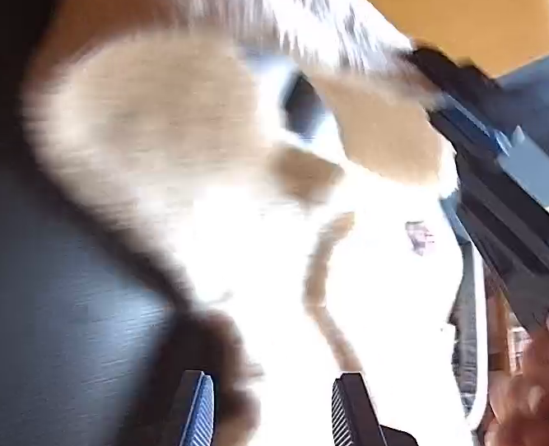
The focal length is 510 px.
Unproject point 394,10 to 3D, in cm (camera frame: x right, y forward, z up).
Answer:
(21.1, 82.0, 37.7)

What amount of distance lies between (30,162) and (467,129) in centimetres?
15.9

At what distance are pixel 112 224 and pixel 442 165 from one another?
144 millimetres

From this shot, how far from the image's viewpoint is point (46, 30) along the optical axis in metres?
0.155

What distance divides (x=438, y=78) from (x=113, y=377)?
0.163m

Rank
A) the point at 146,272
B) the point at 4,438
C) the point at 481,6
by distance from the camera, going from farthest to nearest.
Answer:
the point at 481,6 → the point at 146,272 → the point at 4,438

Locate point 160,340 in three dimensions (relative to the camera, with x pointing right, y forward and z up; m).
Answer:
(-0.039, 0.169, -0.040)

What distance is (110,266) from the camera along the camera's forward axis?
0.156 m

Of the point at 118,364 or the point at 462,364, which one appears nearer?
the point at 118,364

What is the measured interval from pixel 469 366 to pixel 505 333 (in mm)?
530

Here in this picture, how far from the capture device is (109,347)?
0.147 metres

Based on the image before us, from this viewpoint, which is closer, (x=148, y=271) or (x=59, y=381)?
(x=59, y=381)

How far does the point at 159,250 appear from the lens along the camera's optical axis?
17.9 cm

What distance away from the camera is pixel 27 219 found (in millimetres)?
132

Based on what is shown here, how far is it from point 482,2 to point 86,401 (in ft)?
2.997

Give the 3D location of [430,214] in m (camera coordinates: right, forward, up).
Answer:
(0.299, 0.938, 0.018)

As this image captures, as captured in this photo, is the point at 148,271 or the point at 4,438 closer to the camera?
the point at 4,438

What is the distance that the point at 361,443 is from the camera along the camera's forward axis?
9.2 centimetres

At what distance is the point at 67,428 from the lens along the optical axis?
0.408 feet

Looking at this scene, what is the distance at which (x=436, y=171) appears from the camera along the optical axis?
22.3cm

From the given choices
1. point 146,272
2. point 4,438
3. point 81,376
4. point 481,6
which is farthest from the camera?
point 481,6

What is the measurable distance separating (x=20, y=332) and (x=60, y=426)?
28mm

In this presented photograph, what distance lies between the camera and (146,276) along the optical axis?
17.0 centimetres
